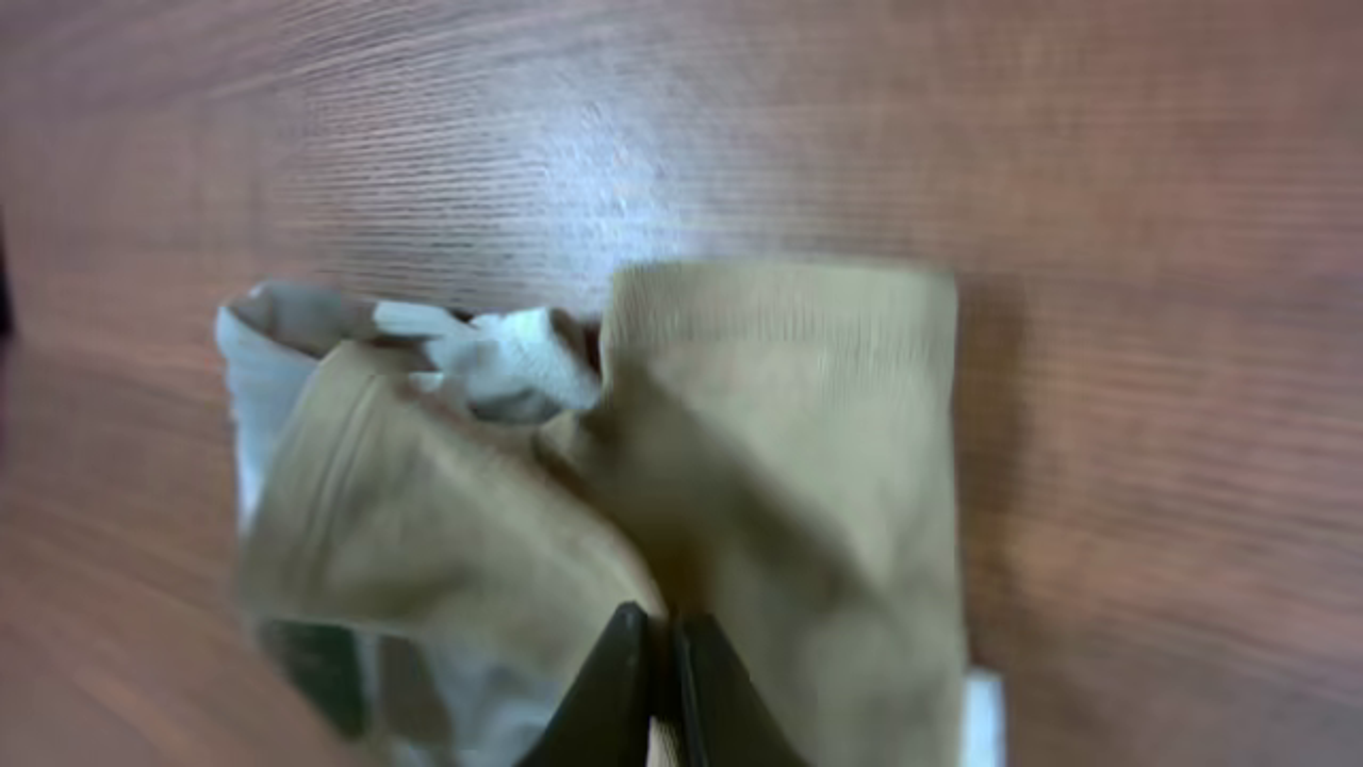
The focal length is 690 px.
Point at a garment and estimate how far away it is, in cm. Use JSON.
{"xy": [735, 493], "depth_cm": 12.7}
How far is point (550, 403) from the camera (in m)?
0.156
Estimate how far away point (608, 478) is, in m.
0.138
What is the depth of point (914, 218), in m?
0.122
